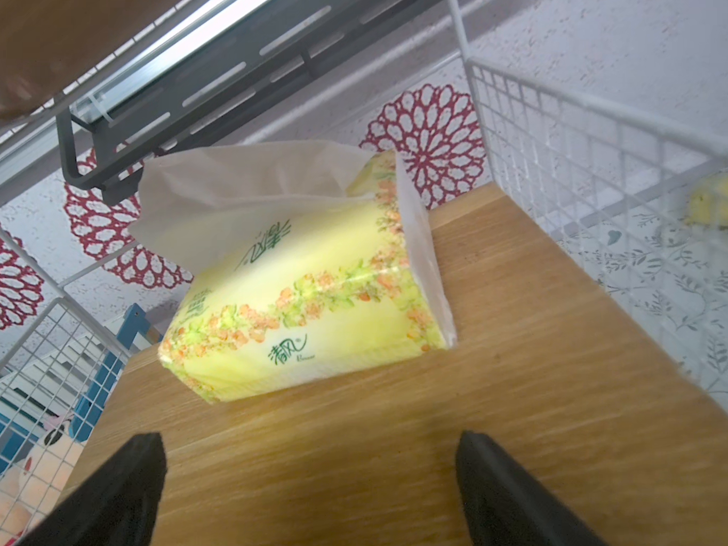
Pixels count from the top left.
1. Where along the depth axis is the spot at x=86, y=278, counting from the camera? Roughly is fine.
~47 centimetres
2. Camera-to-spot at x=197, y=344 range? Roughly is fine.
~16 centimetres
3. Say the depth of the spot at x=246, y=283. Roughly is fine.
~17 centimetres
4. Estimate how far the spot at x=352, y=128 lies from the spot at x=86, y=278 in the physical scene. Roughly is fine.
~43 centimetres
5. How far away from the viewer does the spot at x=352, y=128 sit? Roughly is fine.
~44 centimetres
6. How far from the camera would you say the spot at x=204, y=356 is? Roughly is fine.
~16 centimetres
